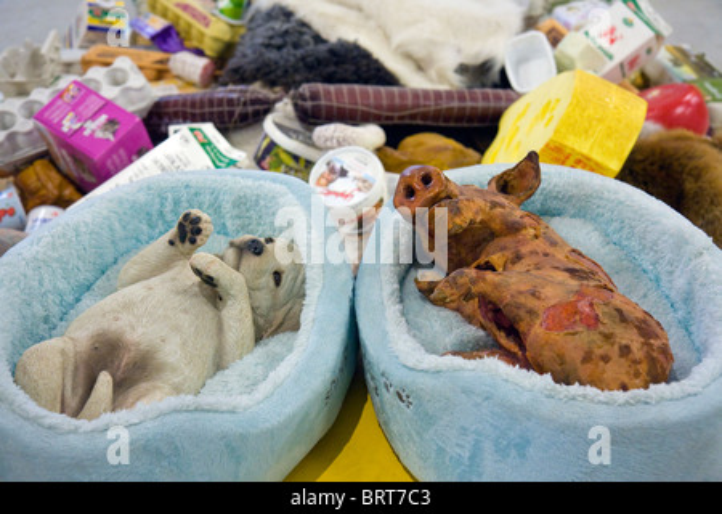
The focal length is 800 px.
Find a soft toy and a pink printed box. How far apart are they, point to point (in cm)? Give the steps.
Soft toy: pixel (169, 322), depth ~ 80.7 cm
Pink printed box: pixel (90, 135), depth ~ 114.4 cm
Gap across the image ~ 30.8 cm
Depth gap = 114.4 - 80.7 = 33.7 cm
Straight-line distance = sqrt(gap across the image**2 + depth gap**2) = sqrt(30.8**2 + 33.7**2) = 45.7 cm
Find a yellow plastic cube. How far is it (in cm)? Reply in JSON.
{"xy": [571, 124], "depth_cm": 99.3}
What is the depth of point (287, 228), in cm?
90.5
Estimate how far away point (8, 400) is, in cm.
73.2
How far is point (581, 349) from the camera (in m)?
0.714
